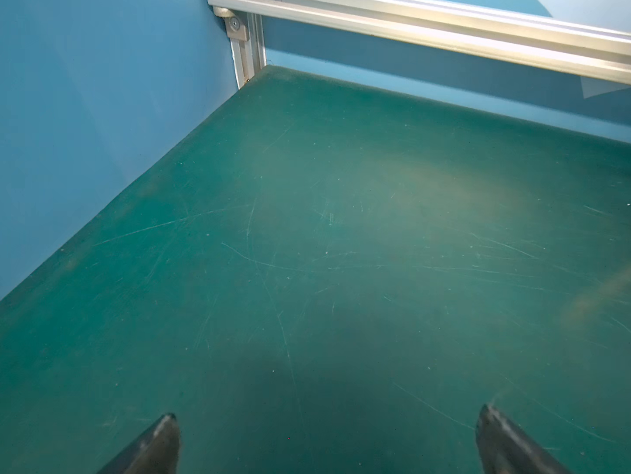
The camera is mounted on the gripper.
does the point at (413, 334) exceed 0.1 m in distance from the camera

yes

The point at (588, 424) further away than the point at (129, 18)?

no

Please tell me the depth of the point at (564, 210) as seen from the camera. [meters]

The point at (564, 210) sits about 0.254 m away.

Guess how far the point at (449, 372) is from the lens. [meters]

0.164 m from the camera.

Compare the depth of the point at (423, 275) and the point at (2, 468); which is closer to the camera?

The point at (2, 468), it seems.

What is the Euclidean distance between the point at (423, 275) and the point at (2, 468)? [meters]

It comes to 0.246 m.

